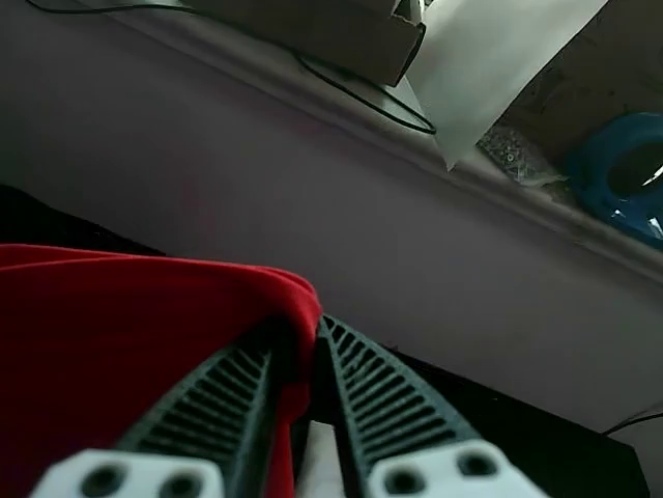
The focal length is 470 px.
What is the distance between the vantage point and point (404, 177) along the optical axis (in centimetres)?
43.2

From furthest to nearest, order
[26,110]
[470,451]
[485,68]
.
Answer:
[26,110]
[485,68]
[470,451]

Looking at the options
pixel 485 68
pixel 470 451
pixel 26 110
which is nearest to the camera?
pixel 470 451

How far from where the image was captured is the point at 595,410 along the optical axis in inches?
22.37

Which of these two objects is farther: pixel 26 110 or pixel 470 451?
pixel 26 110

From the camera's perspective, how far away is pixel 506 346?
53.4 cm

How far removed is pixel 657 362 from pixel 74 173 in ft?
2.17

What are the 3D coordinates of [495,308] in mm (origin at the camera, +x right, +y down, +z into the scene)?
(180, 71, 503)

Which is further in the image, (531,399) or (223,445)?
(531,399)

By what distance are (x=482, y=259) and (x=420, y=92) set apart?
173mm

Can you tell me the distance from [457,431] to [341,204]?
1.269 feet

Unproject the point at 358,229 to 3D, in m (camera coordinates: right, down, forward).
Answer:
(0.033, -0.013, 0.478)

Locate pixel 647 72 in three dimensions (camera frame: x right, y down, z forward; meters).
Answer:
(0.274, -0.145, 0.400)

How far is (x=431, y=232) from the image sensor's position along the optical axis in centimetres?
46.2

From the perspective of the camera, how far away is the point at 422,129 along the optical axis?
0.40m

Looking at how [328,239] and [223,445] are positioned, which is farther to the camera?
[328,239]

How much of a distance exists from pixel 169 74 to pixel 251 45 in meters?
0.09

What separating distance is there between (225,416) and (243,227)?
16.77 inches

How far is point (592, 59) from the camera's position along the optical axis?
1.321ft

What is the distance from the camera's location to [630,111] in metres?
0.42

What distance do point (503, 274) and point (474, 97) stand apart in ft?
0.62

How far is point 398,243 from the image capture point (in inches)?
18.81

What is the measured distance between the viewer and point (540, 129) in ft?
1.46
